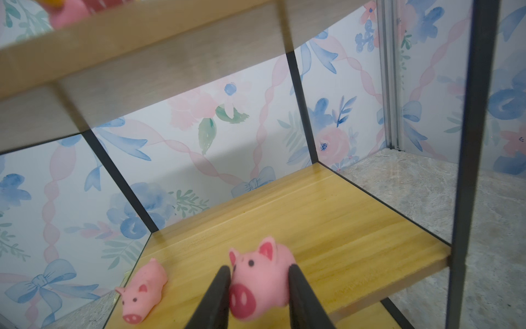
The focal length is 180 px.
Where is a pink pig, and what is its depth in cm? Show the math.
Location: (141, 292)
Opposite edges: (131, 279), (153, 306)
Apparent size = √((153 - 131)² + (306 - 279)²) = 35 px
Real size ≈ 3.1 cm
Distance = focal length · real size / apparent size = 180 · 3.1 / 35 = 15.9 cm
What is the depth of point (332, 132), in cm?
59.0
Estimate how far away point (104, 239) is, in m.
0.469
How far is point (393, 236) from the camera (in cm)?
15.2
